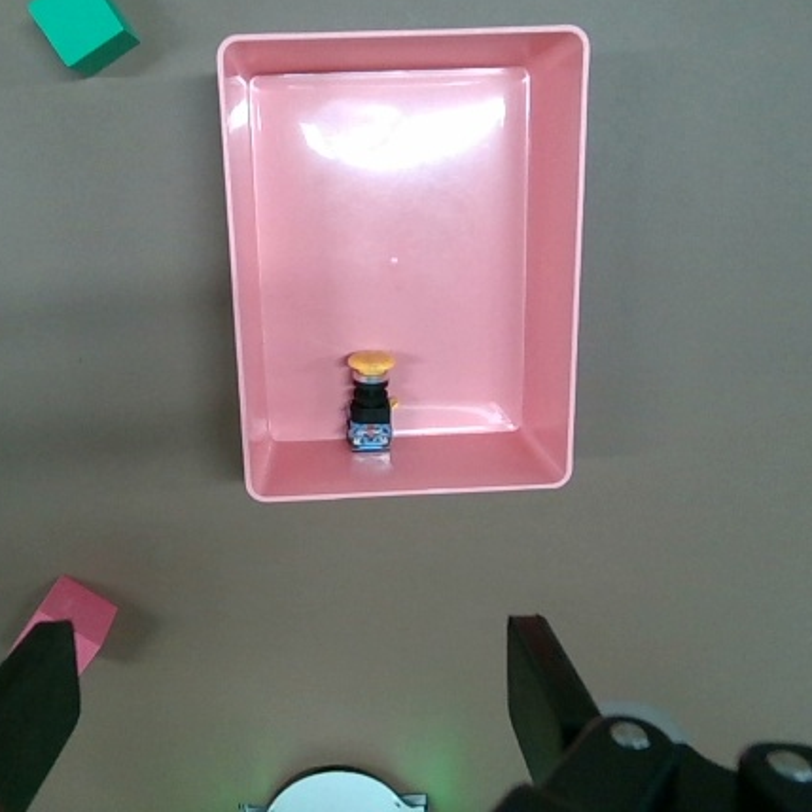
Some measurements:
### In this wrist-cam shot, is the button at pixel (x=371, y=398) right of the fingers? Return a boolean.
True

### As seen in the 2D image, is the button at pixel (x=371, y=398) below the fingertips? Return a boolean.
False

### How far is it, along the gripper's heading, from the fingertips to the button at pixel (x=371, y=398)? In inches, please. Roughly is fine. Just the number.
17

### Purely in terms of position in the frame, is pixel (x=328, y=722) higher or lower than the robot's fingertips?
Lower

